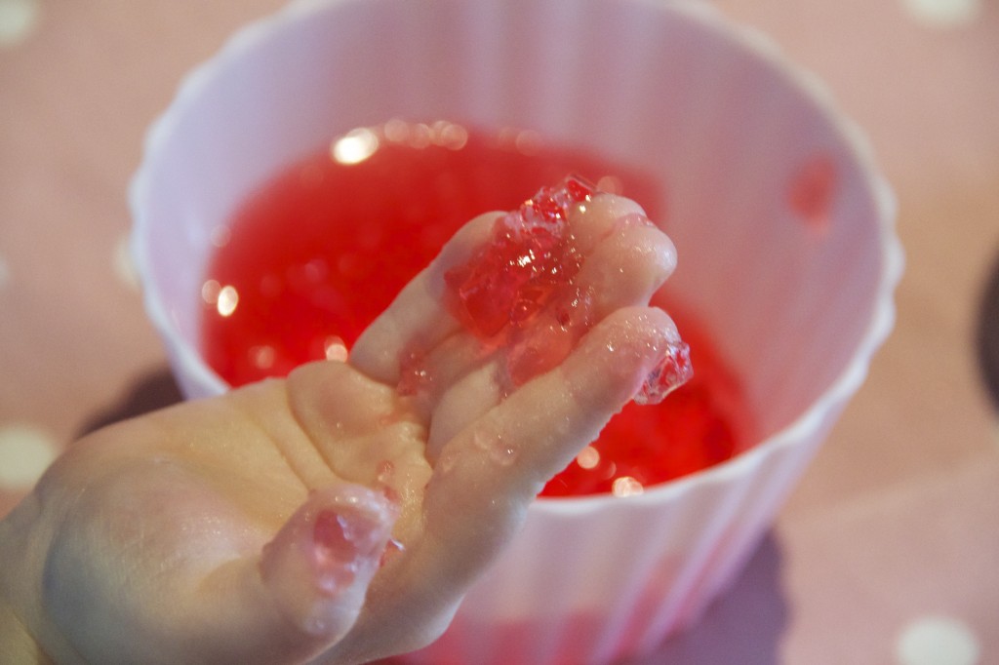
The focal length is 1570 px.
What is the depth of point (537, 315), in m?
0.22
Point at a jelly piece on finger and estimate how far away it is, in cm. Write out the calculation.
Location: (521, 261)
Edge pixels: (466, 326), (584, 181)
Span in the image = √((584 − 466)² + (326 − 181)²) = 187 px
Physical span ≈ 2.7 cm
Distance = focal length × physical span ÷ span in the image = 1570 × 2.7 ÷ 187 = 22.7 cm
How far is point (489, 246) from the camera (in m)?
0.23
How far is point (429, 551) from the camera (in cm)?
20.5
